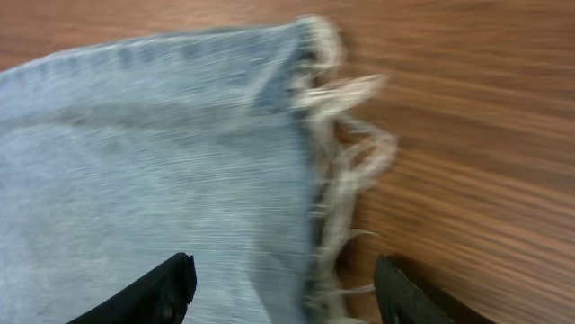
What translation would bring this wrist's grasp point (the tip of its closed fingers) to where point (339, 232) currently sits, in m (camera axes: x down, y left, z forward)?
(-0.009, -0.020, 0.010)

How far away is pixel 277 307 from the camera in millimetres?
117

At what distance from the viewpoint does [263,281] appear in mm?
119

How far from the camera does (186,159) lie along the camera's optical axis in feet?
0.437

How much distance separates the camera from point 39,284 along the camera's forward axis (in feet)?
0.618

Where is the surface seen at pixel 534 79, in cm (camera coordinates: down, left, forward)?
(-2.3, -7.0, 8.0)

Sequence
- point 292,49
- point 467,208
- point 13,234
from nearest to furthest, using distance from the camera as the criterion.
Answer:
point 467,208 → point 292,49 → point 13,234

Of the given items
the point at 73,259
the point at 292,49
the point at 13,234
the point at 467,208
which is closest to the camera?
the point at 467,208

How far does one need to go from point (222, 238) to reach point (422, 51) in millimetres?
104

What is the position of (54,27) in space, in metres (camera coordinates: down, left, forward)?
(-0.080, 0.138, 0.172)

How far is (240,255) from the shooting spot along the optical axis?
0.123m

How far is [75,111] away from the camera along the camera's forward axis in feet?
0.547

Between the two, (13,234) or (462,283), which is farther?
(13,234)

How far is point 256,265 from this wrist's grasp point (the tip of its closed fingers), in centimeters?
2.9

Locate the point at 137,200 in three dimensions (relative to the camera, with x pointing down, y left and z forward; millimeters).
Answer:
(20, 75, 148)

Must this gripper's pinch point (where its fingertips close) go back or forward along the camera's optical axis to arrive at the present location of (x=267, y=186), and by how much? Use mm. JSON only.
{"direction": "forward", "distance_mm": 21}

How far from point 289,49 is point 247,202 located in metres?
0.063

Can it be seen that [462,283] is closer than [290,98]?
Yes

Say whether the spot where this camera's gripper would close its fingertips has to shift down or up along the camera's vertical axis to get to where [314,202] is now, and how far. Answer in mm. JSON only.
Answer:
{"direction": "up", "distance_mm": 19}

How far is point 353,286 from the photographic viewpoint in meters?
0.103

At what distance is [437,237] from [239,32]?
0.105 metres

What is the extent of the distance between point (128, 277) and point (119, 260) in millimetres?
11

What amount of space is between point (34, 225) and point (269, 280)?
0.567 feet

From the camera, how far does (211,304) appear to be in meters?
0.130

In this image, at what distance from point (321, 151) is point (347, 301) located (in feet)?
0.180

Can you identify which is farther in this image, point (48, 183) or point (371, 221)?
point (48, 183)

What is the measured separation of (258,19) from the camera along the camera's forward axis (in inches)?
4.54
